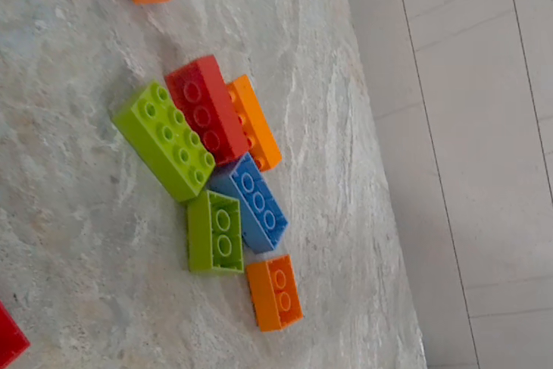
Prompt: Suppose you trimmed away the right half of the picture. Would most of the studs-up green brick at <149, 120> remain?
Response: yes

Prompt: If this photo were printed as a transparency, would the studs-up green brick at <149, 120> appear on the right or left when viewed face-up?
Response: left

